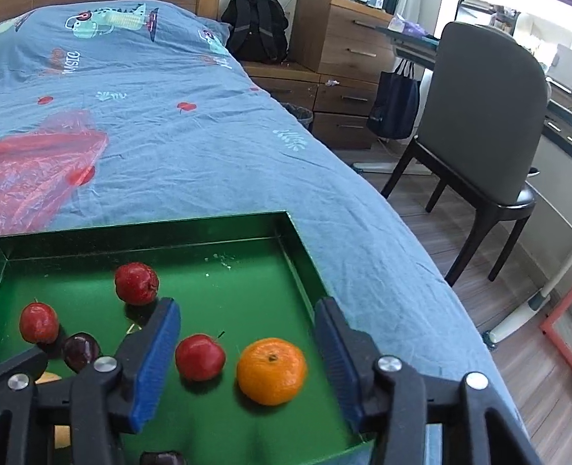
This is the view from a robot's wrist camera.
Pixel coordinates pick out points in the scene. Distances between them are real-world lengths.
Between pixel (286,22) and pixel (407,27), how far is it?
Answer: 0.66 metres
What's the front-to-back distance from pixel (407,27) to pixel (357,165), relative to the camera?
Answer: 0.56 metres
From the camera, how far is pixel (32,321)?
Answer: 0.16 metres
I'd like to know how much farther pixel (291,31) is than pixel (424,266) from where the camera is.
Answer: 1.18 metres
Guess how far pixel (158,33) is from the lens.
Answer: 0.91 metres
